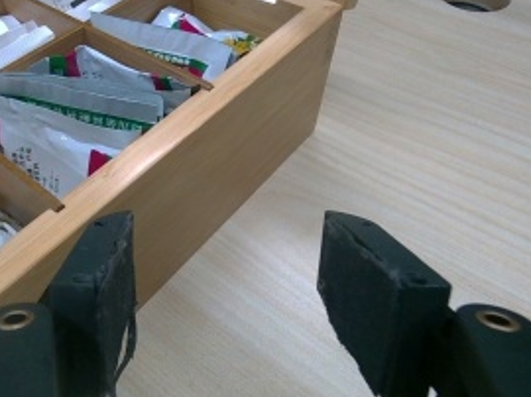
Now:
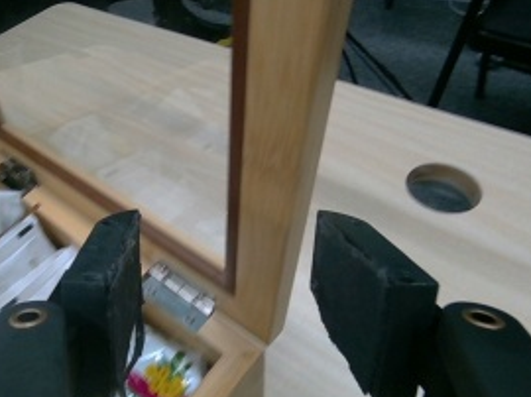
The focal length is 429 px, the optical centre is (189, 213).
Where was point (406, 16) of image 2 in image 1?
out of view
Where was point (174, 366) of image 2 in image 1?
[248, 41]
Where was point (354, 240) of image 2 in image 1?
on the gripper
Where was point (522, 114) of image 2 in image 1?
hidden
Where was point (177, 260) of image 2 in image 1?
out of view
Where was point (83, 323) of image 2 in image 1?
on the gripper
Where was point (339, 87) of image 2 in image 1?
out of view
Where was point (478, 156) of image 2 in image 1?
out of view
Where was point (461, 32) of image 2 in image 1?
out of view
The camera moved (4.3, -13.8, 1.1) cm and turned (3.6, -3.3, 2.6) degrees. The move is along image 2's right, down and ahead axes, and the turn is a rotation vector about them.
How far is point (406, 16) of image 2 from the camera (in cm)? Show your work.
Same point in image 1: out of view, so can't triangulate
Estimated depth ~ 165.4 cm
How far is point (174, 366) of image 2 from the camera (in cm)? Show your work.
Same point in image 1: (248, 41)
Lens distortion: small
Corrected for the turn = (248, 41) rotated by (-3.6, 3.3, -2.6) degrees = (265, 67)
Shift in y = 67 - 366 = -299 px
Pixels from centre = 67 - 213 = -146 px
Depth = (focal length * move down - pixels from centre * move ahead) / shift = (429 * (-13.8) - (-146) * 1.1) / (-299) = (-5920.2 - (-160.6)) / (-299) = -5759.6 / (-299) = 19.3 cm
